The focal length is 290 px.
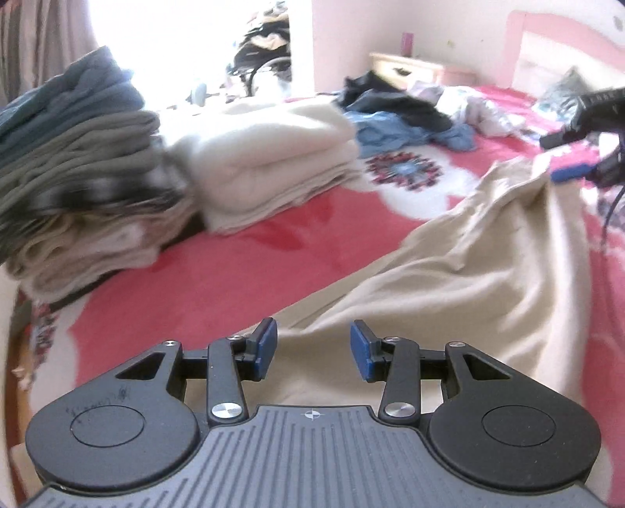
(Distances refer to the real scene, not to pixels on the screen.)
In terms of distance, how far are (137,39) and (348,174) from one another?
229.6 cm

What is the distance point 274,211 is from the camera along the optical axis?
0.344m

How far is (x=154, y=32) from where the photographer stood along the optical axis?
1.461 meters

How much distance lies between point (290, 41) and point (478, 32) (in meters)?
1.197

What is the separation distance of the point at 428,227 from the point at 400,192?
96 millimetres

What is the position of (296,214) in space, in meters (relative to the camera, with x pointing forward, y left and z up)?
(0.346, 0.020, 0.051)

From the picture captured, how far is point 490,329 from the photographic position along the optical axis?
207 millimetres

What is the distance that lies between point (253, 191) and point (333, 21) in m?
1.655

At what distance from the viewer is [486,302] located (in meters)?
0.225

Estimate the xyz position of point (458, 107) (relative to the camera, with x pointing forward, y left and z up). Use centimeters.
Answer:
(58.5, -35.3, 36.7)

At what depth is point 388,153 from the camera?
18.64 inches

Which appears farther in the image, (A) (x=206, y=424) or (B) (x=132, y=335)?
(B) (x=132, y=335)

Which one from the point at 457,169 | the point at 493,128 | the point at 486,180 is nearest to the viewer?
the point at 486,180

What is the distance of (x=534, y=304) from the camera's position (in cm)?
22.1

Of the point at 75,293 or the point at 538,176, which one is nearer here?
the point at 75,293

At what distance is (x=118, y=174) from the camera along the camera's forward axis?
0.741ft

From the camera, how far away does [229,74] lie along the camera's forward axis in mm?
1714

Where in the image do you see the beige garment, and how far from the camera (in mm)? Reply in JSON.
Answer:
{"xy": [480, 273], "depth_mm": 250}
